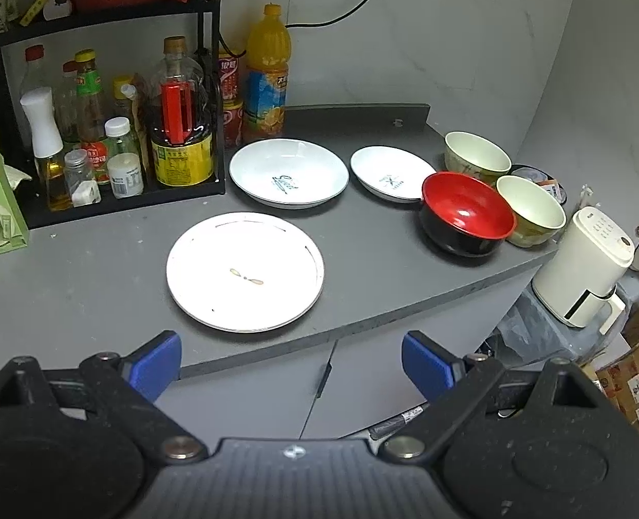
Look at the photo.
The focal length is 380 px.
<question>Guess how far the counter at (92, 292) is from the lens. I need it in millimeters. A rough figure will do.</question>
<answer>Somewhere near 435 millimeters.</answer>
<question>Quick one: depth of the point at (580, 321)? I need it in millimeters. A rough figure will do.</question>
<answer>It's 797 millimeters away.</answer>
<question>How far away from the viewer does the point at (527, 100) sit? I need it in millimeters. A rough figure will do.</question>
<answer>1071 millimeters or so.</answer>
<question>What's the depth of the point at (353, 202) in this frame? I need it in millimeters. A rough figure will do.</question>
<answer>About 640 millimeters from the camera.</answer>
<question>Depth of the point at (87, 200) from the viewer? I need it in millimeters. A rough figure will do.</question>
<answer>About 510 millimeters.</answer>
